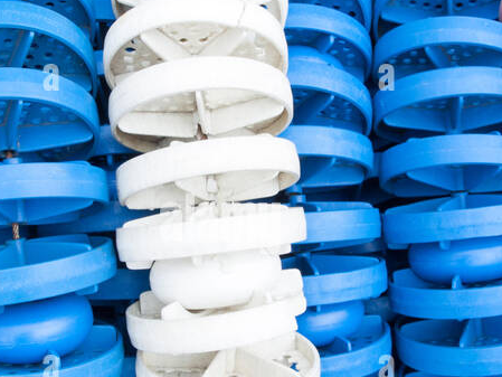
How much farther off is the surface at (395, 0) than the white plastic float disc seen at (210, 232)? Approximately 142 millimeters.
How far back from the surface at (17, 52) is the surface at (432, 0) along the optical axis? Approximately 87 millimeters.
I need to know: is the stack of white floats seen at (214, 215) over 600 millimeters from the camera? No.
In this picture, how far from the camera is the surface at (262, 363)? Approximately 461 millimeters.
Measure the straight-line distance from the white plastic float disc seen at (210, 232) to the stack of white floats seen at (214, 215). Approximately 32 millimeters.
